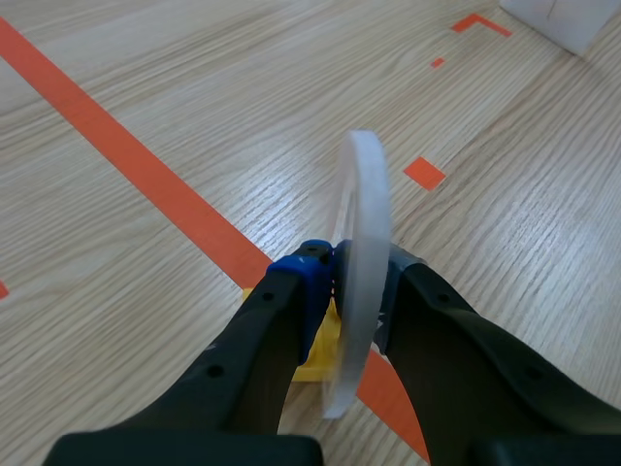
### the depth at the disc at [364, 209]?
About 4.2 in

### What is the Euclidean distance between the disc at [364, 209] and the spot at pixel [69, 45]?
About 10.3 in

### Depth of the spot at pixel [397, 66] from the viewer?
About 11.2 in

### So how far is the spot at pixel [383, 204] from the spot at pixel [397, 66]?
About 8.6 in

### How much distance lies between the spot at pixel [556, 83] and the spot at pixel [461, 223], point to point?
About 7.2 in

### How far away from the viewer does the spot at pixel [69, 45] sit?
About 10.0 in

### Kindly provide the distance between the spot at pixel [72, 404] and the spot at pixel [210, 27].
About 10.3 in

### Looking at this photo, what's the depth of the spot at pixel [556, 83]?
About 11.8 in

